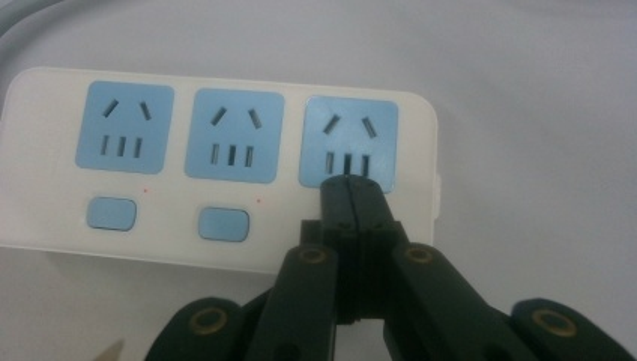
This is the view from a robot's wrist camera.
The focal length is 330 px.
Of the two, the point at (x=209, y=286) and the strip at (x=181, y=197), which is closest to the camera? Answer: The strip at (x=181, y=197).
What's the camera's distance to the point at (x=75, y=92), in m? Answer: Approximately 0.125 meters.
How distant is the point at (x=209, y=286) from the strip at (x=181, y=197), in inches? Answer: Approximately 1.8 inches.
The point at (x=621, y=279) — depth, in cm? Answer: Approximately 13.9 centimeters.
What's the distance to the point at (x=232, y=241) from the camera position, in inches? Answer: Approximately 4.6 inches.
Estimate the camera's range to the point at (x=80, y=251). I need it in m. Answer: Approximately 0.117 meters.
